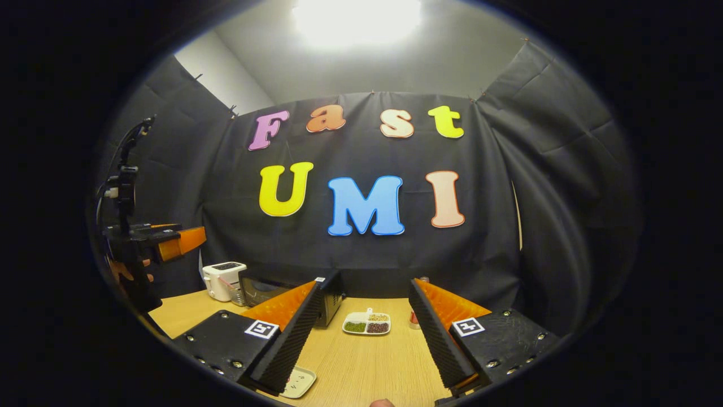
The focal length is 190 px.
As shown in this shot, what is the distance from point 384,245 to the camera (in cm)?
73.0

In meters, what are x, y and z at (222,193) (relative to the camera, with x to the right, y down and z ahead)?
(-0.856, -0.105, 0.856)

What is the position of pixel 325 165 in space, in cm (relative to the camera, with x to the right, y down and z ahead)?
(-17.6, -23.2, 82.9)

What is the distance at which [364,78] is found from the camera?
167.3 centimetres

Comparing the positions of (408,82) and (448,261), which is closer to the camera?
(448,261)

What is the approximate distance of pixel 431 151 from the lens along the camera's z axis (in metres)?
0.808

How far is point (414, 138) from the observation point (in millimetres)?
833

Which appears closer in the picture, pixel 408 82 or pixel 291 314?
pixel 291 314

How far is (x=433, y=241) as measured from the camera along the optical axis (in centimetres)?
71.7

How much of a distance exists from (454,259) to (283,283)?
683 mm

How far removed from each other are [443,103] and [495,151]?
0.476 meters

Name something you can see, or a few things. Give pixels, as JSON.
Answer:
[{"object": "light wooden counter", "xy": [367, 362]}]

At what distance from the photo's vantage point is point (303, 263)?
29.27 inches

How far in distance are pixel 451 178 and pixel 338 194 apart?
0.528 m

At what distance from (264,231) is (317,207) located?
1.008ft

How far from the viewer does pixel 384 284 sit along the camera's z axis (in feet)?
2.298

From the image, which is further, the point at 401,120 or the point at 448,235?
the point at 401,120

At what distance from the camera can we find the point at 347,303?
65.7 centimetres
